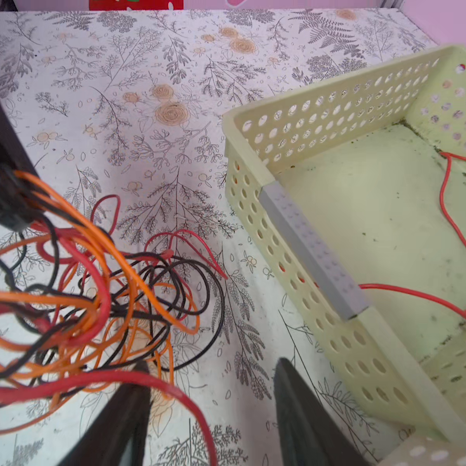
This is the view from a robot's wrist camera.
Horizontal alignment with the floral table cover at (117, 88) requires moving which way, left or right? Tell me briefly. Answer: Should be left.
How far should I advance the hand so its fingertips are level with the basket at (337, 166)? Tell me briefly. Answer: About 21.7 centimeters.
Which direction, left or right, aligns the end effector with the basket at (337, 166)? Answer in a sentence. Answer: For the basket at (337, 166), it's right.
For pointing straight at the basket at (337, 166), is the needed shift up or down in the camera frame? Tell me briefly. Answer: Up, as the camera sees it.
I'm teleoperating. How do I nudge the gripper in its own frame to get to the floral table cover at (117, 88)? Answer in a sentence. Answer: The gripper should go 11.4 centimeters to the left, 8.5 centimeters up and 30.1 centimeters forward.
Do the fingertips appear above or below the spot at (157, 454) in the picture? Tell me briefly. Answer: In the picture, the fingertips are above the spot at (157, 454).
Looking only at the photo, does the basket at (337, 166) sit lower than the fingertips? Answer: No.
